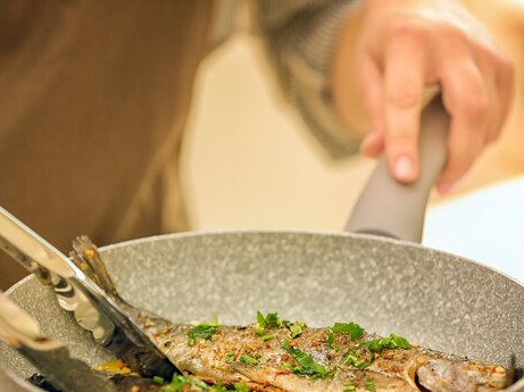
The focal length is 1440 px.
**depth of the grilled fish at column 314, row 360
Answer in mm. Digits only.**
771

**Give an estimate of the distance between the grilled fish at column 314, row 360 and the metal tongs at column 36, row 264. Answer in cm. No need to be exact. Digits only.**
16

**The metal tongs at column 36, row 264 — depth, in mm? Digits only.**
739

